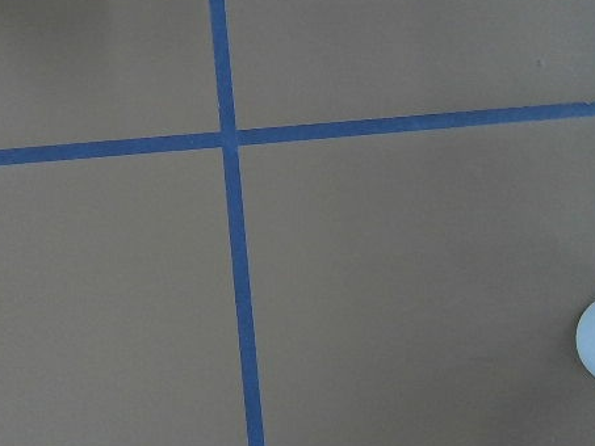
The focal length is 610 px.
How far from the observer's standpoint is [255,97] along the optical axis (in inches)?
15.20

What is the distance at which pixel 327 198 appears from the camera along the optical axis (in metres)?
0.389

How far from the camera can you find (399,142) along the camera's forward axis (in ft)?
1.295

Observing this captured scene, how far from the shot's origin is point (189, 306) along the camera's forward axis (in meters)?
0.377

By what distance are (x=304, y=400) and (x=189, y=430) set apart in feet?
0.239

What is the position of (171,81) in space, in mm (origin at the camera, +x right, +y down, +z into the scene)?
(-80, -89, 381)

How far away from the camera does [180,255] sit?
1.238ft

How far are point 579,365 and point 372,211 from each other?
0.164 meters

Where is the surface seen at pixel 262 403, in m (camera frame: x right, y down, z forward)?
(-0.022, 0.112, 0.380)

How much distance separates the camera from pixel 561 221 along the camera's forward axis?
40.4cm

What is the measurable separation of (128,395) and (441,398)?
19.5cm

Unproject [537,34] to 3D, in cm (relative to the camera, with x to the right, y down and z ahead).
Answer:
(15.6, -12.3, 40.8)

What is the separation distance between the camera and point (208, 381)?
376 mm

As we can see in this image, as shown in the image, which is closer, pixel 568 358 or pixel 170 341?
pixel 170 341

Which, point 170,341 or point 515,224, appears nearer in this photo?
point 170,341

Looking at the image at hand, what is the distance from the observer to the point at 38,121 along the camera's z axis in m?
0.371

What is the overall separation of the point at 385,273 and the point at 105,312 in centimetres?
17.6

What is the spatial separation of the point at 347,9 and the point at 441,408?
261mm

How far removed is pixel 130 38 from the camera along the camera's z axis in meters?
0.379

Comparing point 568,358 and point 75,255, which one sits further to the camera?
point 568,358

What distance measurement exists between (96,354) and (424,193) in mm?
229
